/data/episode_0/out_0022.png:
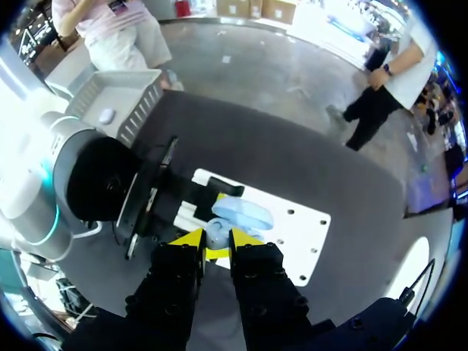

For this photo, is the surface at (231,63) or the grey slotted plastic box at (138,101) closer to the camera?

grey slotted plastic box at (138,101)

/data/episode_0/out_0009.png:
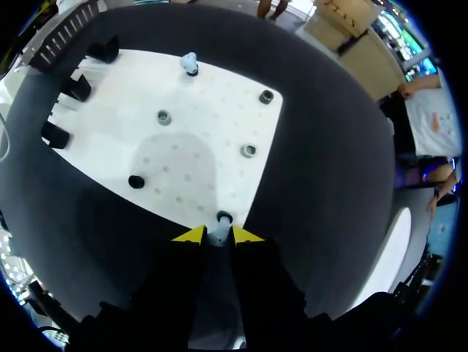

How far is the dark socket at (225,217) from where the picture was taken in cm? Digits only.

11.8

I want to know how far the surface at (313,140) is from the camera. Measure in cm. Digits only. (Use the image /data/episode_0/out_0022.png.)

33.2

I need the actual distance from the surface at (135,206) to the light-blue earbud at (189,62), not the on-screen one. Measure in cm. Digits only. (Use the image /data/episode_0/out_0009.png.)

13.5

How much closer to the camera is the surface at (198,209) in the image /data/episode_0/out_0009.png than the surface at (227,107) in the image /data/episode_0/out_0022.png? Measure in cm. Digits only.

22.2

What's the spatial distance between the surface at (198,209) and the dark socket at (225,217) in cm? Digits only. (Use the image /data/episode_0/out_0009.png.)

2.3

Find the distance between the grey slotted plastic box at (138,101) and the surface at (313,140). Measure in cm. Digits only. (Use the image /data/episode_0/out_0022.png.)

39.3

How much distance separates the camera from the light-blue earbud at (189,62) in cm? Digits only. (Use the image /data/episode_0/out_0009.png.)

10.2

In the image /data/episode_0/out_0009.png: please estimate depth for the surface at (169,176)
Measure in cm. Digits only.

12.5

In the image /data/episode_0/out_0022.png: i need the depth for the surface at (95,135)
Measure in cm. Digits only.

7.5

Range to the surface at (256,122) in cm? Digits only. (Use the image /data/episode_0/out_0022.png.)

33.9

